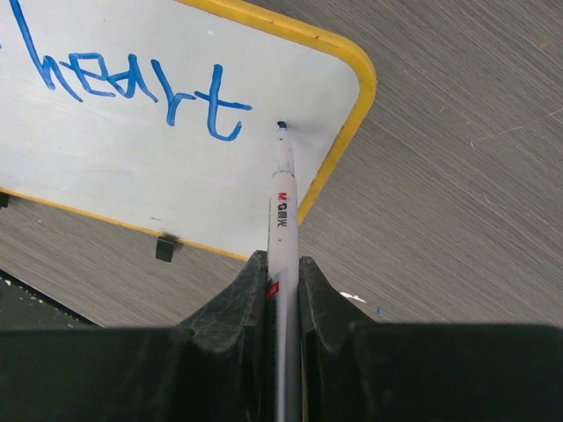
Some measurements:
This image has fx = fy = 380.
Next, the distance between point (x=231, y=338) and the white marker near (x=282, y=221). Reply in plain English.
About 2.3 inches, straight-line.
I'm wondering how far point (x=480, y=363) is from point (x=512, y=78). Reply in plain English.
Around 13.5 inches.
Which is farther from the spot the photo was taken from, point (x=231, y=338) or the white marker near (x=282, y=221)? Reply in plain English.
The white marker near (x=282, y=221) is the more distant one.
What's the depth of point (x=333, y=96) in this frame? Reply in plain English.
The camera is 5.8 inches from point (x=333, y=96).
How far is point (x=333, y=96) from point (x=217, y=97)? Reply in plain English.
Just about 2.0 inches.
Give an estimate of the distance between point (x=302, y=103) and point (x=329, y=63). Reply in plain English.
About 0.9 inches.
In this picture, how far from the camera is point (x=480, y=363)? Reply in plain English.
Roughly 1.2 inches.
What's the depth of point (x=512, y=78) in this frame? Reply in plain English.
Roughly 11.9 inches.
